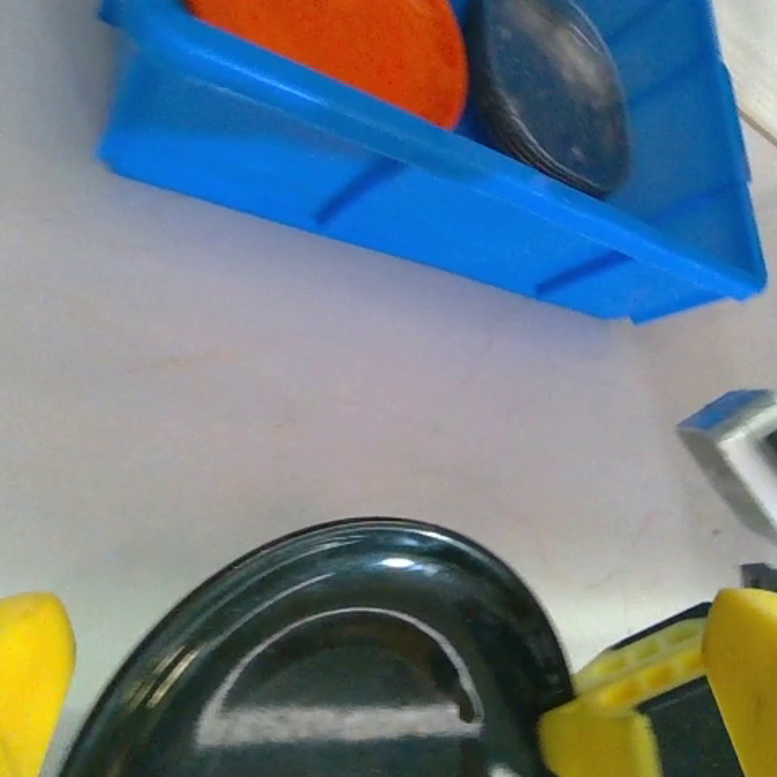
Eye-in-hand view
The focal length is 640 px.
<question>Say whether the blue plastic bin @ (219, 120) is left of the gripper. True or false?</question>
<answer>true</answer>
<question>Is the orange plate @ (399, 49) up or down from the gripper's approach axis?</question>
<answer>up</answer>
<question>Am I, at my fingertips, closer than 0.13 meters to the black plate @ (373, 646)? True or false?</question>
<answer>true</answer>
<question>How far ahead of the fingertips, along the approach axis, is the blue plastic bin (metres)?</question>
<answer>about 0.16 meters</answer>
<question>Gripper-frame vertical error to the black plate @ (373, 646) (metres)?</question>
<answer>0.07 meters down</answer>
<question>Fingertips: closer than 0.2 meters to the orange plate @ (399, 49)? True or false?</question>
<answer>false</answer>
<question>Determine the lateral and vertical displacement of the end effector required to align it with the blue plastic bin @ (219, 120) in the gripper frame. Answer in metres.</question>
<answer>0.06 meters to the left; 0.06 meters up</answer>
